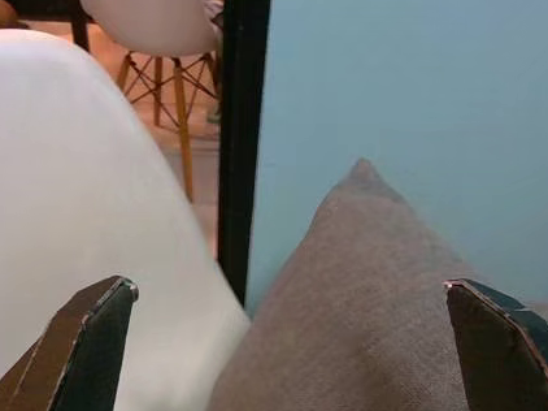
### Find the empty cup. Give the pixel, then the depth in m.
I'd need a view that shows the empty cup, and this one doesn't.

